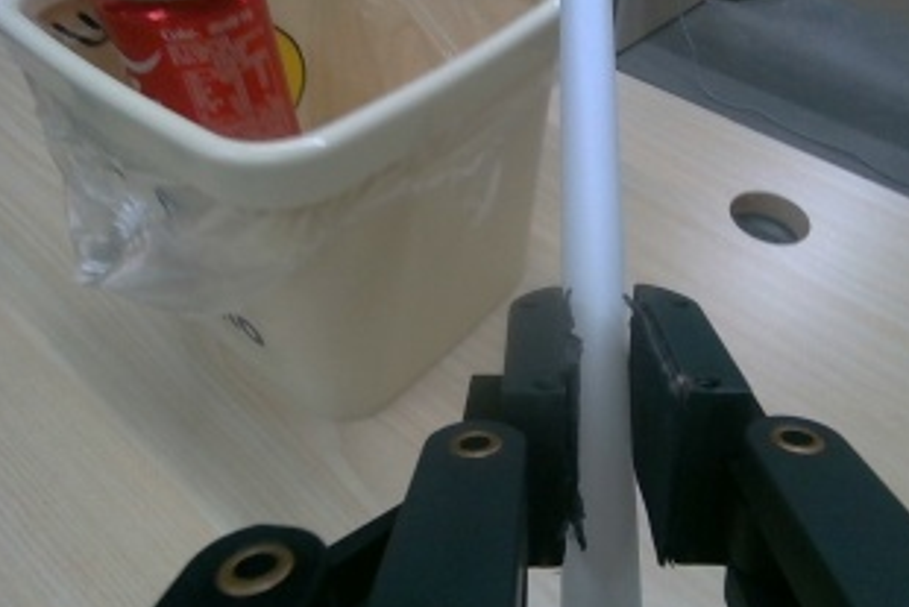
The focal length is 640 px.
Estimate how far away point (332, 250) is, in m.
0.199
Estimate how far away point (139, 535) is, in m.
0.241
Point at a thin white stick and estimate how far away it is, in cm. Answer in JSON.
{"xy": [590, 174], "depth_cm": 11.2}
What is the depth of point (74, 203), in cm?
22.8
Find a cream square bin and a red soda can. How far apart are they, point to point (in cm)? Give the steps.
Cream square bin: pixel (315, 148), depth ≈ 16.9 cm
Red soda can: pixel (194, 42), depth ≈ 21.8 cm
Offset across the image ≈ 7.6 cm
Depth offset = 21.8 - 16.9 = 4.9 cm
Distance = √(offset across the image² + depth offset²) = √(7.6² + 4.9²) = 9.0 cm
